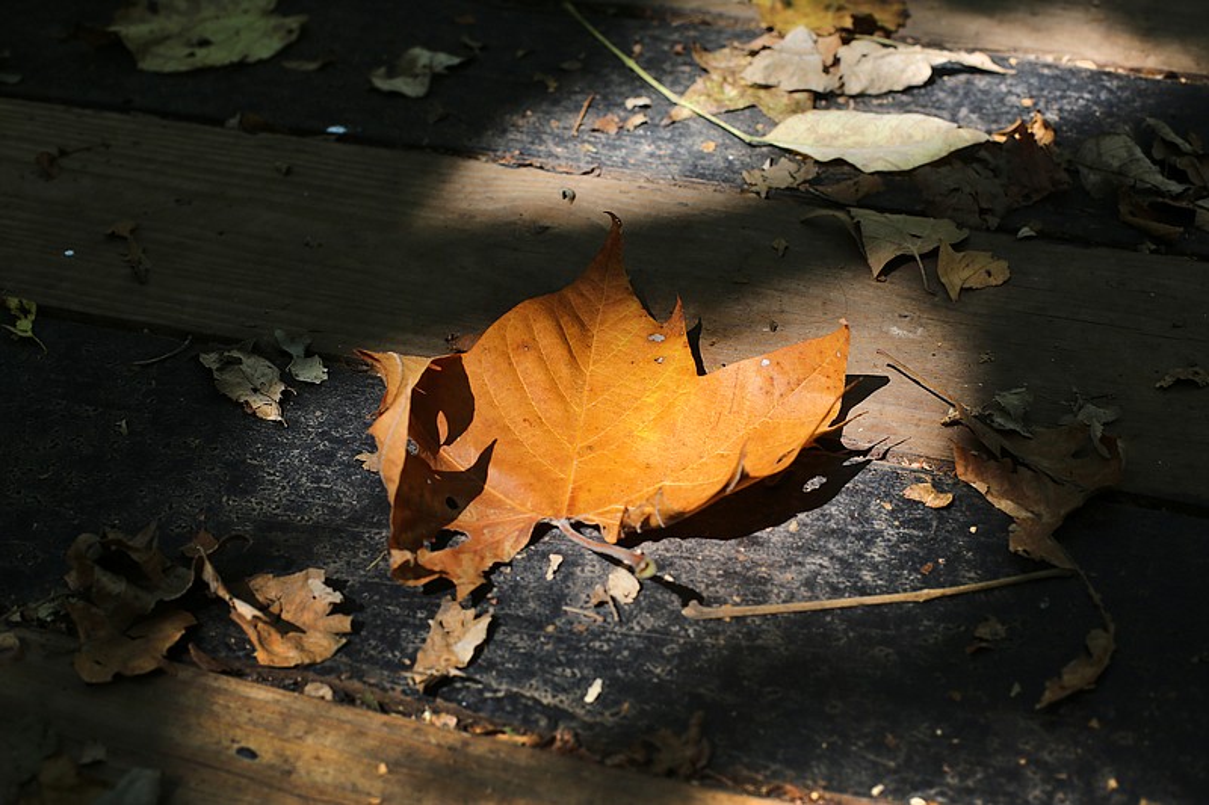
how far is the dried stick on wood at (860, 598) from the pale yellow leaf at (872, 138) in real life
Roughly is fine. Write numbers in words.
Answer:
Two hundred thirty-five millimetres.
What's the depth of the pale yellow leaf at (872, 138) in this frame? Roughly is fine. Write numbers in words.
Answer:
Seven hundred nine millimetres.
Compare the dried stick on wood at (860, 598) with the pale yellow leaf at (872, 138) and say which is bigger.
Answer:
The dried stick on wood.
